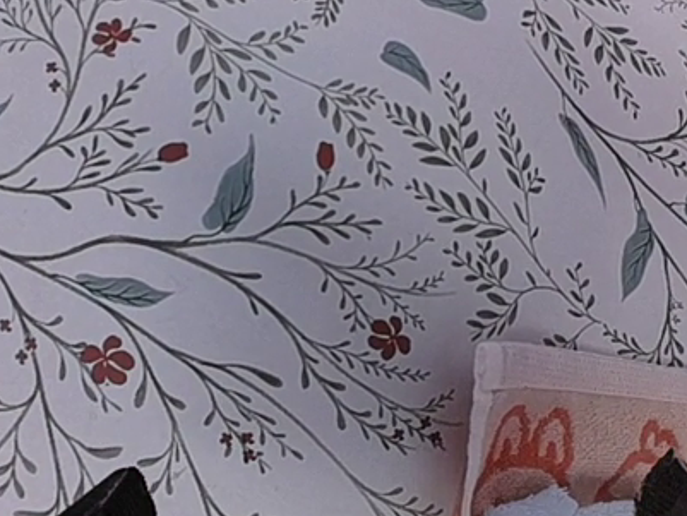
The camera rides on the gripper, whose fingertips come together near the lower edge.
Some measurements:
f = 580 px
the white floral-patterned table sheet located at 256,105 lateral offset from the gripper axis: left 5 cm
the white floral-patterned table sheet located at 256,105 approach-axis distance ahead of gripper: 12 cm
